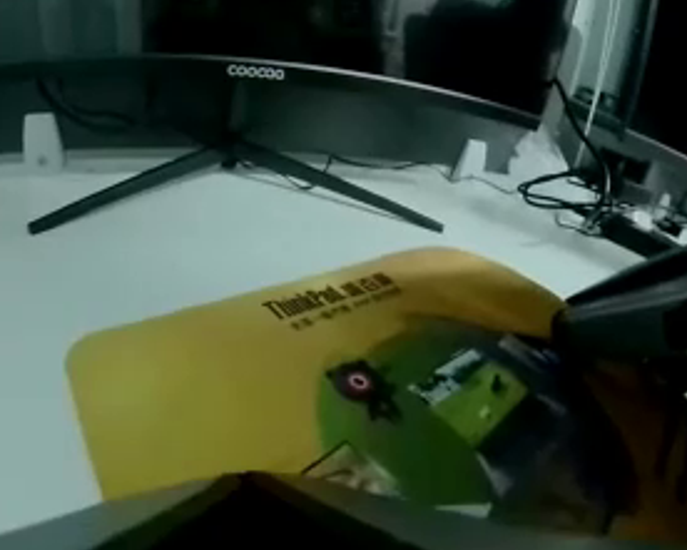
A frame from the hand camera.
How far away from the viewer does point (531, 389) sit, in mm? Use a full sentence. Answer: The camera sees point (531, 389) at a depth of 184 mm.
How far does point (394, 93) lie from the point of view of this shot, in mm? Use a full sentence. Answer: From where the picture was taken, point (394, 93) is about 315 mm away.
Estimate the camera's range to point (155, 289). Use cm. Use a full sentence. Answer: Point (155, 289) sits 18.0 cm from the camera.
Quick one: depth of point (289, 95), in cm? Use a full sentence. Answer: The distance from the camera to point (289, 95) is 38.0 cm.
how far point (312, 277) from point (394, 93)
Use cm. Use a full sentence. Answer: Point (312, 277) and point (394, 93) sit about 19.1 cm from each other.
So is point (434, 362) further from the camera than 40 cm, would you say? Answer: No.
